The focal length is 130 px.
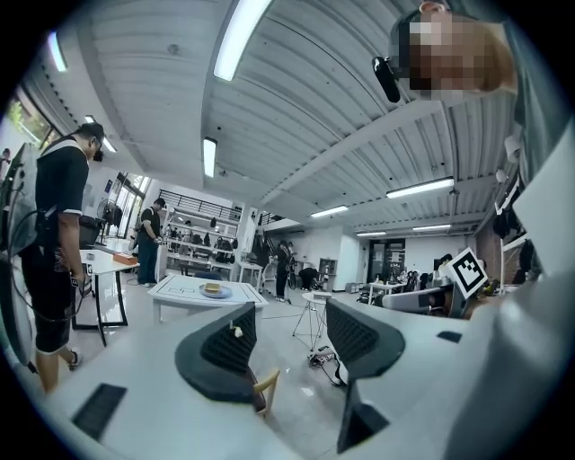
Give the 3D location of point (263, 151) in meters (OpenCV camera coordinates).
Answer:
(-0.478, -1.486, 2.202)

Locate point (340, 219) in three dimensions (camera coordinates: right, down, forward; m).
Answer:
(1.904, -0.524, 4.896)

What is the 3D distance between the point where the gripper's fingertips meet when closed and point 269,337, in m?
2.007

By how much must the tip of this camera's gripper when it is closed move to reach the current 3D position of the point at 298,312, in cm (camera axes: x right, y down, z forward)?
(17.2, 161.8, 252.9)

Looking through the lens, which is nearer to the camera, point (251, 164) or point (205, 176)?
point (251, 164)

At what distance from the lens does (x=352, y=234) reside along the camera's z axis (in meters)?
5.118

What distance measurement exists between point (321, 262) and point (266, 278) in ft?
8.040

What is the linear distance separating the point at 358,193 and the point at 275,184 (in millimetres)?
2107

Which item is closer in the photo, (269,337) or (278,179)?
(269,337)

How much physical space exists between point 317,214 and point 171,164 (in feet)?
13.437

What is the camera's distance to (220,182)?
139.22 inches

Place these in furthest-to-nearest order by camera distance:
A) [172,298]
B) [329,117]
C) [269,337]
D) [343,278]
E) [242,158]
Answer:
[343,278] → [242,158] → [269,337] → [329,117] → [172,298]

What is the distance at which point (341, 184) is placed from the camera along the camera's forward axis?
111.66 inches

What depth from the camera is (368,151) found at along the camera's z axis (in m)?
1.758

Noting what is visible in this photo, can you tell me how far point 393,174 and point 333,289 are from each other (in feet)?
13.594

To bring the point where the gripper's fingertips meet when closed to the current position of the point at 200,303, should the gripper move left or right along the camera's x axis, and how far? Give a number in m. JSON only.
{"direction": "left", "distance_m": 0.547}

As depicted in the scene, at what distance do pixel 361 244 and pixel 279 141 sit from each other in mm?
4863

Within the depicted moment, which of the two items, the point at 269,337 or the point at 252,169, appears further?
the point at 252,169

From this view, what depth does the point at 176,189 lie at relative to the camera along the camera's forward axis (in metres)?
5.594

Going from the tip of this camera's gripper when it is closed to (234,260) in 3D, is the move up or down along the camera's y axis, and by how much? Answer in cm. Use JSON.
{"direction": "down", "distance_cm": 65.3}

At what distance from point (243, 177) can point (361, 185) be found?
8.396 ft

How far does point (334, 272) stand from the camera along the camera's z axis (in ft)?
15.738

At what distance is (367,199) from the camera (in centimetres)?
324.7

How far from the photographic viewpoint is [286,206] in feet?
15.109

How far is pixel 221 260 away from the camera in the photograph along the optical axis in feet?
12.855

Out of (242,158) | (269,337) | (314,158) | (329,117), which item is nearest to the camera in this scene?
(329,117)

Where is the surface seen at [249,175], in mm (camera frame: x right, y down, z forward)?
(-994, -1412, 3071)
